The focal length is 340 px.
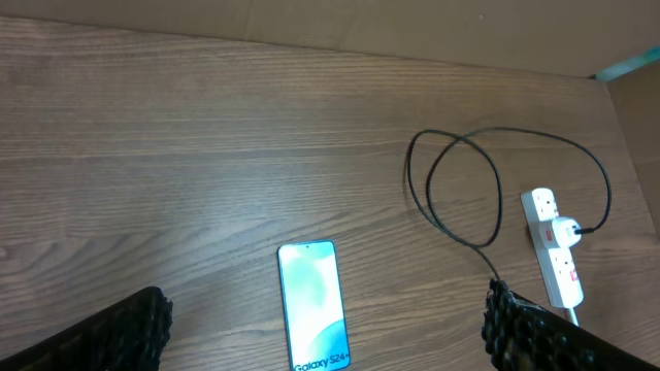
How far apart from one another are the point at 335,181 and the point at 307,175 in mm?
42

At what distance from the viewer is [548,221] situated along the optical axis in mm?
567

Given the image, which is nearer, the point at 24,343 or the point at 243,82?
the point at 24,343

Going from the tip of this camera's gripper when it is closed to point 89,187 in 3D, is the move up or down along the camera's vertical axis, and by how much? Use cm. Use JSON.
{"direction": "up", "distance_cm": 3.3}

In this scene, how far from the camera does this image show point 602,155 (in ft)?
2.47

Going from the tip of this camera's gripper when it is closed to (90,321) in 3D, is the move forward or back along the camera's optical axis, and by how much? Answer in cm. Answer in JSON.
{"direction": "back", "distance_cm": 2.4}

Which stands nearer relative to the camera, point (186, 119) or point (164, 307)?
point (164, 307)

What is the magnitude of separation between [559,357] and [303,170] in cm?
40.8

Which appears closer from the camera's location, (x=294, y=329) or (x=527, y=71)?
(x=294, y=329)

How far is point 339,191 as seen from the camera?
47.5 cm

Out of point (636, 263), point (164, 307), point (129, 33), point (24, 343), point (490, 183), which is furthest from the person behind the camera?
point (636, 263)

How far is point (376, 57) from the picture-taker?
562 mm

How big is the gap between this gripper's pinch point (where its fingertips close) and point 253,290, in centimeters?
33.1

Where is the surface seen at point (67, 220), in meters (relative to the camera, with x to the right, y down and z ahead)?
(-0.275, 0.036, 0.347)

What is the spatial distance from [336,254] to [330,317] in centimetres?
8.1

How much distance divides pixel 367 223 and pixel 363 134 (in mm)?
136

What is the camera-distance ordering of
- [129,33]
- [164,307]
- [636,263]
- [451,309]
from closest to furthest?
[164,307], [129,33], [451,309], [636,263]

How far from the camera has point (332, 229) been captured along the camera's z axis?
1.501 ft

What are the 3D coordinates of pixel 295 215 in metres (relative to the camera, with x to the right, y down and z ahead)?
(-0.047, 0.039, 0.442)

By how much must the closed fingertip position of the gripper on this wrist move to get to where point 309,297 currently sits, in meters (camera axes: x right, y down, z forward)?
(-0.025, 0.105, 0.321)

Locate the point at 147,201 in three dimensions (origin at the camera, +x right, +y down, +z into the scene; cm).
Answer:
(-20.8, 1.8, 38.0)

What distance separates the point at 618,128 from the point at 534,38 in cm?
41.2

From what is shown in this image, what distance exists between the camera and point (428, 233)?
517mm

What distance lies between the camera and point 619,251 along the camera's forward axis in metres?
0.69

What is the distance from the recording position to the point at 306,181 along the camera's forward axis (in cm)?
45.9

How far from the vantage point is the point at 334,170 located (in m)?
0.48

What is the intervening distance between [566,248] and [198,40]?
2.246 ft
